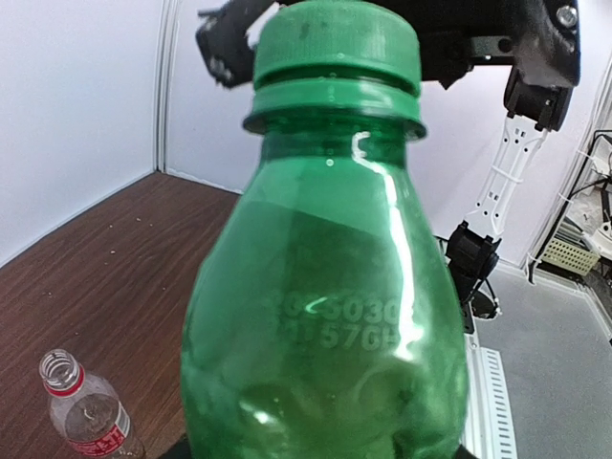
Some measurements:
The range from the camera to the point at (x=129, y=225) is 21.7 inches.
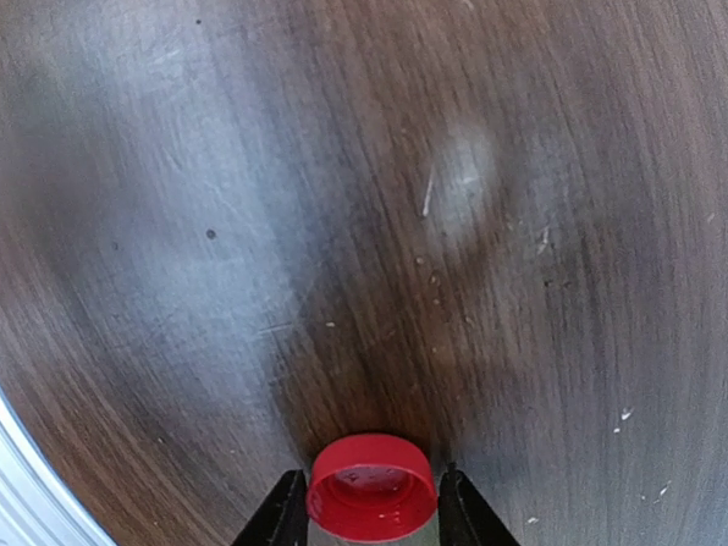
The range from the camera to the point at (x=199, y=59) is 2.7 inches.
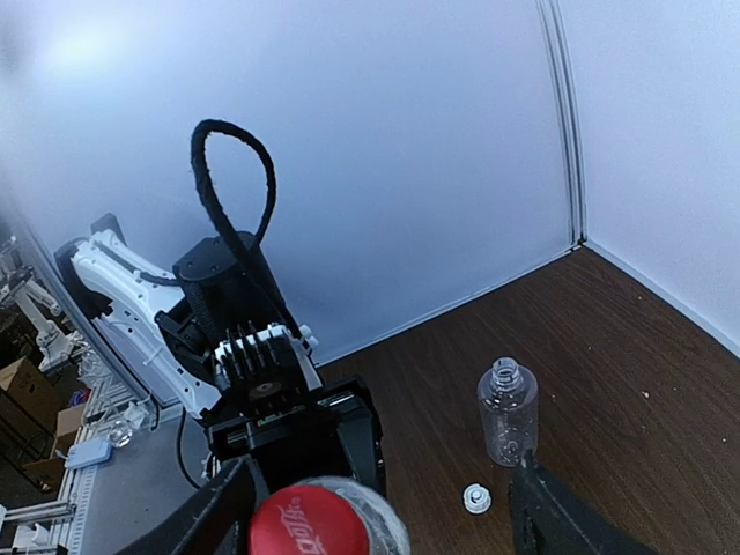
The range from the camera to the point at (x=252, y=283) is 9.3 inches.
